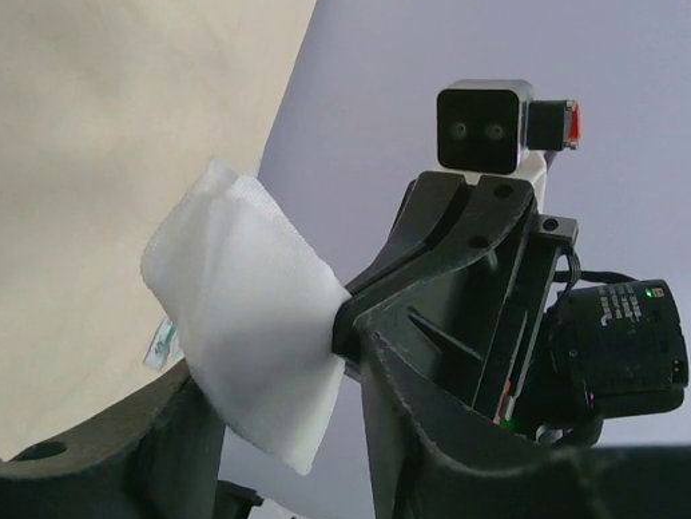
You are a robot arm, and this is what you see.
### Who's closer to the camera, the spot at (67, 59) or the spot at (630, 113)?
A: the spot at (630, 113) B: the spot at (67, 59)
B

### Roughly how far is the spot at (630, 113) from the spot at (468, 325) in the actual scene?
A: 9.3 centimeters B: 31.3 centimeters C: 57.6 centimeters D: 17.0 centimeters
C

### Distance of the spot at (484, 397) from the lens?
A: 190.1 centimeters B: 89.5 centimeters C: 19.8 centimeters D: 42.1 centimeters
C

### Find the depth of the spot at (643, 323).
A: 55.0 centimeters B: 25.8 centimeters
B

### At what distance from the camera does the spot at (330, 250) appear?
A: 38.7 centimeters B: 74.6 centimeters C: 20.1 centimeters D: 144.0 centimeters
B

